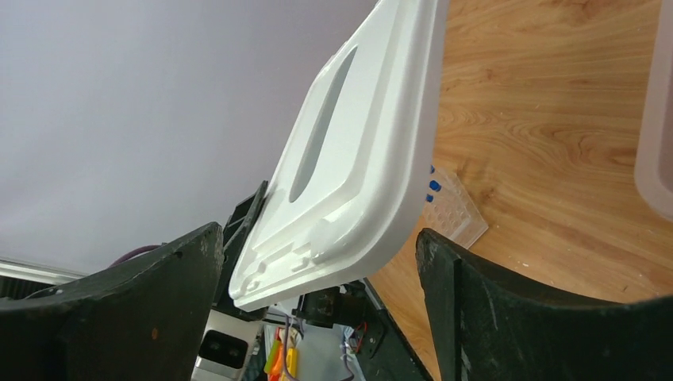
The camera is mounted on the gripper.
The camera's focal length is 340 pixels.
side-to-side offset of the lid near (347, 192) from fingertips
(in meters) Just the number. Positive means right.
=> 0.012
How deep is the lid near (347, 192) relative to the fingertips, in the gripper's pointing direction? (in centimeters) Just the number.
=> 1.5
